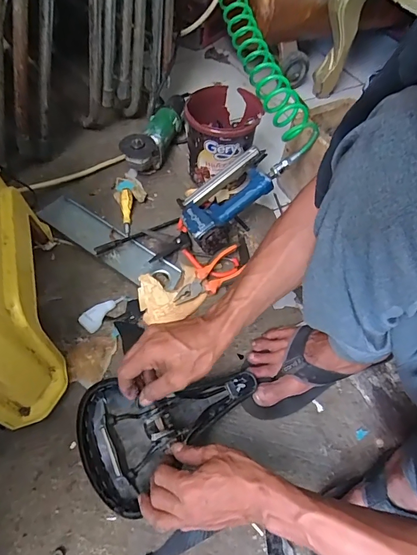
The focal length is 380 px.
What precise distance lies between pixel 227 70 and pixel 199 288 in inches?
29.30

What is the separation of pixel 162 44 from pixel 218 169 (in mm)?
335

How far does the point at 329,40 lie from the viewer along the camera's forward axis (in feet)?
3.68

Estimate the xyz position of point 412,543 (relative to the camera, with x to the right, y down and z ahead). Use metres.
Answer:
(0.175, 0.229, 0.329)

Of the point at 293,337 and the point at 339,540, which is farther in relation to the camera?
the point at 293,337

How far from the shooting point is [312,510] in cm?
37.2

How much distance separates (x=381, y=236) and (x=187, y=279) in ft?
1.42

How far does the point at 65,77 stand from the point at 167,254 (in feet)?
1.97

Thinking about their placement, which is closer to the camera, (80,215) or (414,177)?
(414,177)

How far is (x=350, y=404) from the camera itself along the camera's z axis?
0.59 meters

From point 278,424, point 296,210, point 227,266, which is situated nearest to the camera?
point 296,210

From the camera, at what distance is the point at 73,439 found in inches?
20.96

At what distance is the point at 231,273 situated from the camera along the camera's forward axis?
685 mm

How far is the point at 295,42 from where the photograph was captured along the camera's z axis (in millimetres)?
1005

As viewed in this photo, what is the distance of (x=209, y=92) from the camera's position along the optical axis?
75.2 cm

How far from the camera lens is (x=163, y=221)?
2.498 feet

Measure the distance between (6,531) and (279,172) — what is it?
0.66 m

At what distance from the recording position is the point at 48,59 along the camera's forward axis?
69.1cm

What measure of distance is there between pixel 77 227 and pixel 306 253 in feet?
1.53

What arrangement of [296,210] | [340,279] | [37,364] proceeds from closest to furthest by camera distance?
[340,279]
[296,210]
[37,364]

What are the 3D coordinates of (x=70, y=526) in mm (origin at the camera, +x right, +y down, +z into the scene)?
(-173, 312, 480)

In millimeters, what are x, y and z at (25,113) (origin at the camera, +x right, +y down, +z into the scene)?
(-348, -312, 728)

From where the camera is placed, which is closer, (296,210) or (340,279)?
(340,279)
